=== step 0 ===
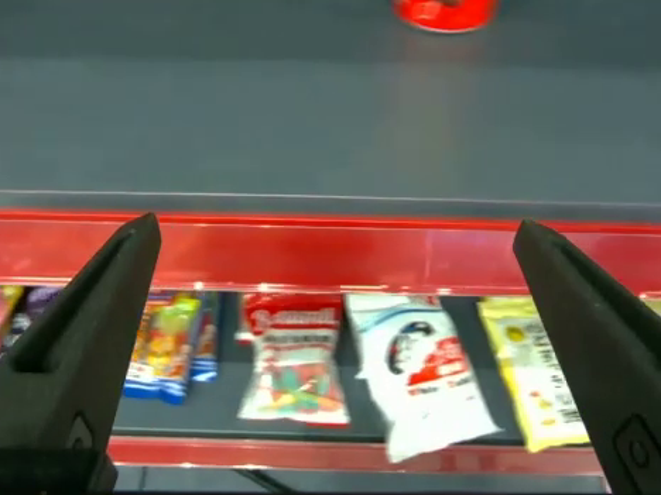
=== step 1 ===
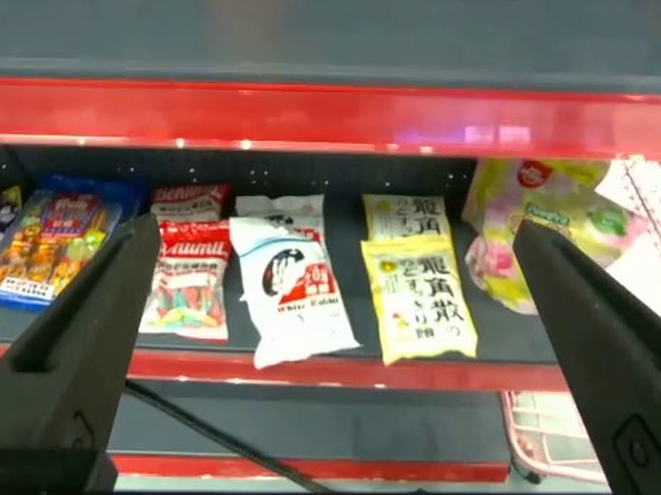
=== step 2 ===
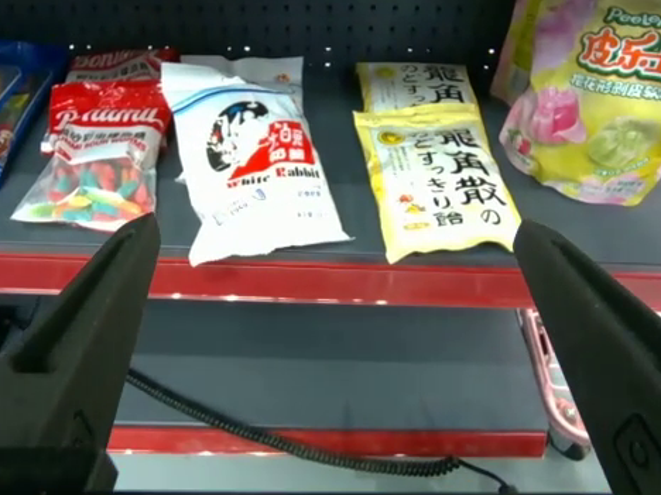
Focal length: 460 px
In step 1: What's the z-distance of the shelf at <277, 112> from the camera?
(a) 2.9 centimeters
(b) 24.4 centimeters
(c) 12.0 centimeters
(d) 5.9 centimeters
b
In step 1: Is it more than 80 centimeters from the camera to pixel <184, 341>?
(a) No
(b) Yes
a
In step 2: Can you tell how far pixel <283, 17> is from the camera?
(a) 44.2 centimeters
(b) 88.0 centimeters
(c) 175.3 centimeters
a
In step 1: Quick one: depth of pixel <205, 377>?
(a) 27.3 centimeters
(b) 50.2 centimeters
b
